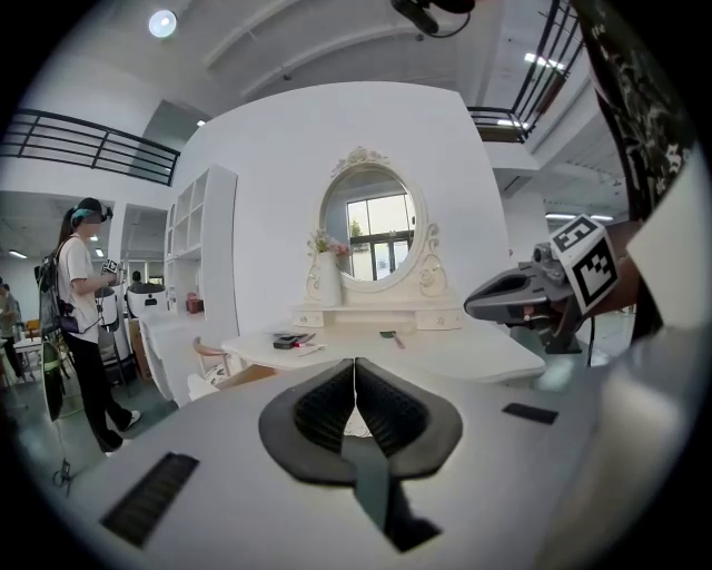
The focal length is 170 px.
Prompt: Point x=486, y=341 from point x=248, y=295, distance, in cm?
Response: Approx. 131.5cm.

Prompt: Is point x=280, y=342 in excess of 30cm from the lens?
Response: Yes.

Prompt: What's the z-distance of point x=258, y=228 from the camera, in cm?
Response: Approx. 101.4cm.

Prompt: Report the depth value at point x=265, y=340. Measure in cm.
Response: Approx. 56.3cm.

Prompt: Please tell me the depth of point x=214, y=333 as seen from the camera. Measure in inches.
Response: Approx. 36.2in.

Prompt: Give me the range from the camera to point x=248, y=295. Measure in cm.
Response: Approx. 106.4cm.

